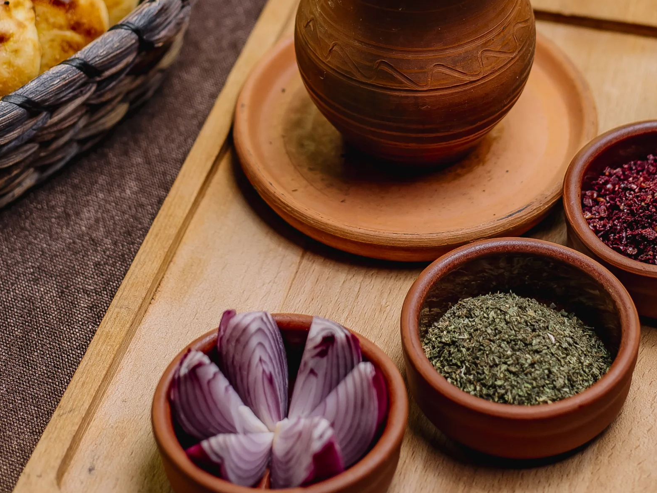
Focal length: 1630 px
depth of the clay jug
Somewhere near 0.633 metres.

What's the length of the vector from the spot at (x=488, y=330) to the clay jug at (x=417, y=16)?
Around 0.123 metres.

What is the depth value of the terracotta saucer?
That's 0.687 metres.

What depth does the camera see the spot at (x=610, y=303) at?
That's 0.608 metres.

